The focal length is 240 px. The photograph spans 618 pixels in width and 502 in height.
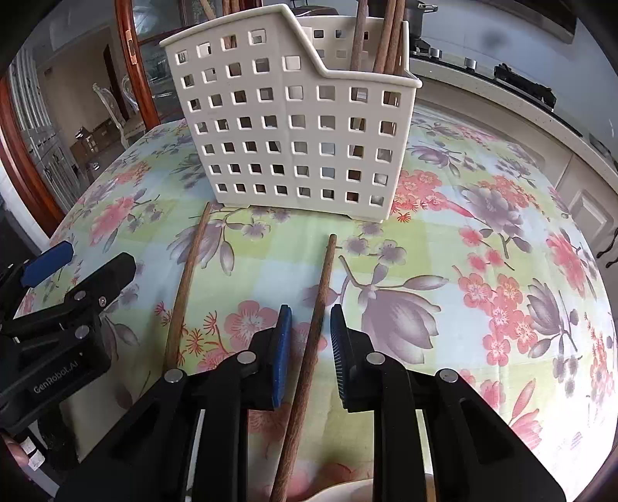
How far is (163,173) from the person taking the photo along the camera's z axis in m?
0.25

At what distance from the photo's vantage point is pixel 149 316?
0.14 m

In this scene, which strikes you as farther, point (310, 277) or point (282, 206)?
point (282, 206)

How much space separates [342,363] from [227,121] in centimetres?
14.7

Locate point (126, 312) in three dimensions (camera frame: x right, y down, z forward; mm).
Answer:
(-140, 44, 137)

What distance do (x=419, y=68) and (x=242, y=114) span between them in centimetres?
51.5

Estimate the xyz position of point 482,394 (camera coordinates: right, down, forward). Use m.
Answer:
(0.100, 0.081, 0.094)

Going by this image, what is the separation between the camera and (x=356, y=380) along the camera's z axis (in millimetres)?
68

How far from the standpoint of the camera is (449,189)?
0.661ft

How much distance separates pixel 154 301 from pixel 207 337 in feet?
0.18

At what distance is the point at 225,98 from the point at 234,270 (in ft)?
0.37

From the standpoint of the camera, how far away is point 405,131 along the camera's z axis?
0.11 metres

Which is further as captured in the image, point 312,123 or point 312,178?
point 312,178

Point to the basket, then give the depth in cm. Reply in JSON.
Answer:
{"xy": [293, 128], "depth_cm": 12.5}

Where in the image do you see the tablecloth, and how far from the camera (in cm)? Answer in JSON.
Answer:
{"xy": [482, 239], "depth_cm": 16.2}

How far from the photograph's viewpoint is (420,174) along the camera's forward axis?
0.22 m

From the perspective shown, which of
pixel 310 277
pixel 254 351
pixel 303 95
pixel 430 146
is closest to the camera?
pixel 254 351

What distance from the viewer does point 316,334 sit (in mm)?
127

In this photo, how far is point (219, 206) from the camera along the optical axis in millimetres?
199
